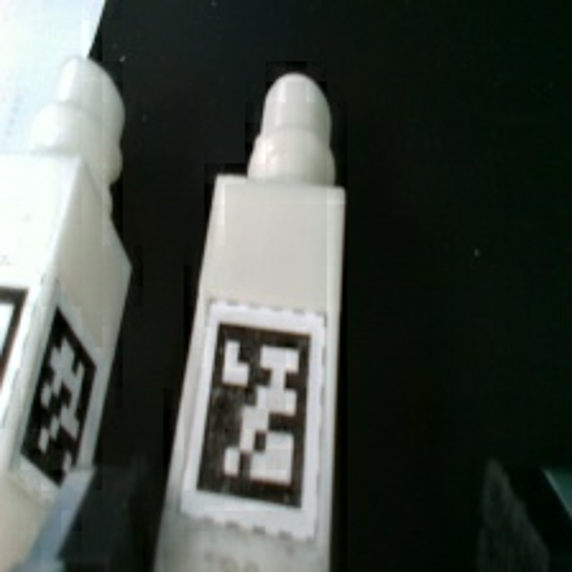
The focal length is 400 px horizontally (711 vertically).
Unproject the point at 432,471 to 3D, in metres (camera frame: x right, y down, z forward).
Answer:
(0.036, 0.027, 0.102)

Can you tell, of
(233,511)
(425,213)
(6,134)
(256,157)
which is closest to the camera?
(233,511)

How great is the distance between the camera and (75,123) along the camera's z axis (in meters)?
0.108

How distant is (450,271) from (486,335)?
1.4 cm

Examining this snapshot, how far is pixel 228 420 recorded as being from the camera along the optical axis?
76mm

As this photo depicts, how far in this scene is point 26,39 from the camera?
0.160m

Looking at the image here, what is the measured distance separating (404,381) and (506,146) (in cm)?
5.9

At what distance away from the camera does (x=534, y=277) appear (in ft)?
0.381

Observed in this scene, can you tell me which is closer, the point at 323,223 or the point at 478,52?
the point at 323,223

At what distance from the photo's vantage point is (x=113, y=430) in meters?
0.110

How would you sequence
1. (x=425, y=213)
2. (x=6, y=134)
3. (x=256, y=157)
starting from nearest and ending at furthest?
(x=256, y=157) → (x=425, y=213) → (x=6, y=134)

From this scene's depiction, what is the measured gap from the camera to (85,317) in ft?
0.333

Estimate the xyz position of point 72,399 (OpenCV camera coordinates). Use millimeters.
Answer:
(-52, 16, 98)

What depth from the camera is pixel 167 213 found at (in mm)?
130

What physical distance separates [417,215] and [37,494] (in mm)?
107

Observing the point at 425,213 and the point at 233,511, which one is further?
the point at 425,213

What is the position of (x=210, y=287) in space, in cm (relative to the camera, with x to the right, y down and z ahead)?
(-1.7, 0.1, 8.5)

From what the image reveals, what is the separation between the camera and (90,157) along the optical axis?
4.27 inches

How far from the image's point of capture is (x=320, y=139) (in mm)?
105

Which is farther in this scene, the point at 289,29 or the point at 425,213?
the point at 289,29

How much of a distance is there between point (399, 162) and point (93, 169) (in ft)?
0.298

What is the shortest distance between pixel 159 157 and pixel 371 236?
72 millimetres

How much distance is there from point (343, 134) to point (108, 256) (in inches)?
2.98
